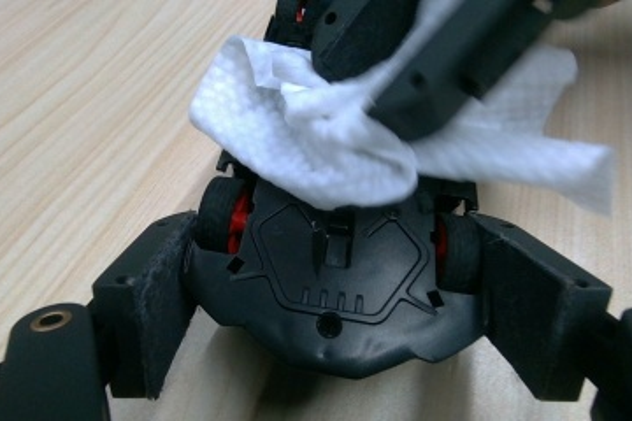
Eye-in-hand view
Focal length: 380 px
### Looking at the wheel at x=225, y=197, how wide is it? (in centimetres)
1.1

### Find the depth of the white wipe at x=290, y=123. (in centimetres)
8.6

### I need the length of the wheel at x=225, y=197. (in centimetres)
1.7

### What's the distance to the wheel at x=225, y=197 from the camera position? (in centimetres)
8.6

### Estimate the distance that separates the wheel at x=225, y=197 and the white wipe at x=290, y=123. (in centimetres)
2.2

